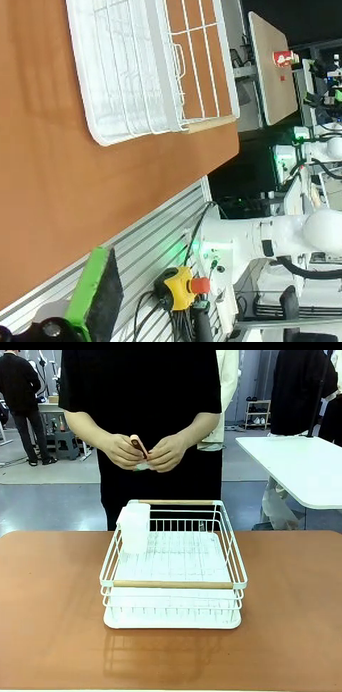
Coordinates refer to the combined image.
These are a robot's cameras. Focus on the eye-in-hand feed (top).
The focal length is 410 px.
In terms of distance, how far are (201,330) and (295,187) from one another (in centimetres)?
160.5

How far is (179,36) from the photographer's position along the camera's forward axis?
91.2 centimetres

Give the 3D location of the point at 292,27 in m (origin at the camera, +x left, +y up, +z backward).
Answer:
(-1.458, 1.746, -4.656)

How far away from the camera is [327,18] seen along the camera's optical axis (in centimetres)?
438.5

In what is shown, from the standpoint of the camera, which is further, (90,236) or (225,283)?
(225,283)

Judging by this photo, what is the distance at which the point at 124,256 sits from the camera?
0.779m

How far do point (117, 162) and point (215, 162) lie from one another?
0.440 m

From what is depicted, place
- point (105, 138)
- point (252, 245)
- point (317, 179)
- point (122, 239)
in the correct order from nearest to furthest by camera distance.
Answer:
point (105, 138), point (122, 239), point (252, 245), point (317, 179)

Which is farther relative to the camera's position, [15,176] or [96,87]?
[96,87]

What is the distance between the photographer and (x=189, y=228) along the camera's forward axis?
1070 millimetres

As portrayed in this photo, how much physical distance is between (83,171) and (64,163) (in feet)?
0.127

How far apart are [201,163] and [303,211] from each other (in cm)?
189.3

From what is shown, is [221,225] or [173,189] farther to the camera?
[221,225]

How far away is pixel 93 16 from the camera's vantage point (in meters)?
0.601

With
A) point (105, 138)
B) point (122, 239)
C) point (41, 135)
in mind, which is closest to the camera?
point (41, 135)

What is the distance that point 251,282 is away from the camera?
132.75 inches

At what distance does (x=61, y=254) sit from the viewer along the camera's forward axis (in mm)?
496

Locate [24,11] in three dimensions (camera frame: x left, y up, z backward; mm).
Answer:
(190, 195, -472)

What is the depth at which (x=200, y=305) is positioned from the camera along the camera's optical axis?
96.1 centimetres

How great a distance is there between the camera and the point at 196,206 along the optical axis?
1.141 meters

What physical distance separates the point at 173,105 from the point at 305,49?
15.083 feet

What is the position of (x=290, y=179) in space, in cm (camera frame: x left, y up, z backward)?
(-65.2, -5.4, -219.9)

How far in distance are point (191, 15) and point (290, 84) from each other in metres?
1.877
